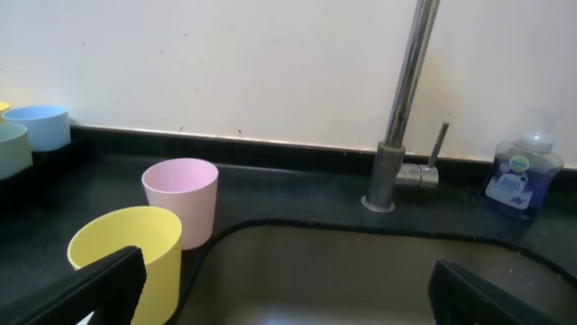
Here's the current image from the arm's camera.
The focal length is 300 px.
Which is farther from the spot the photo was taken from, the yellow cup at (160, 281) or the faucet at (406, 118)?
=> Between the faucet at (406, 118) and the yellow cup at (160, 281), the one that lies farther from the camera is the faucet.
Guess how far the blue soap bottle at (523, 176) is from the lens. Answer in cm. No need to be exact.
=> The blue soap bottle at (523, 176) appears at a camera distance of 41 cm.
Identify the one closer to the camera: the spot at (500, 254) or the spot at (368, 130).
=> In this photo, of the spot at (500, 254) and the spot at (368, 130), the one closer to the camera is the spot at (500, 254).
